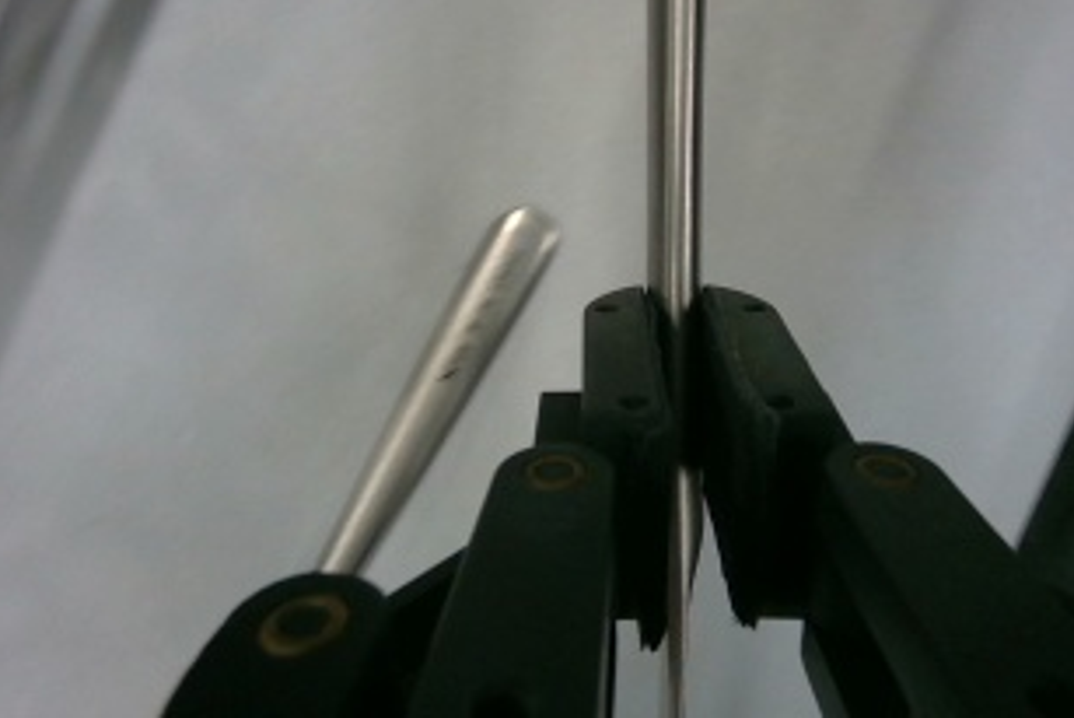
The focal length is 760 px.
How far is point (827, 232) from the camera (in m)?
0.17
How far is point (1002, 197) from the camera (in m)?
0.17
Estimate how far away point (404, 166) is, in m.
0.15
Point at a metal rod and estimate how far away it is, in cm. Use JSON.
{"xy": [516, 250], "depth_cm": 15.5}
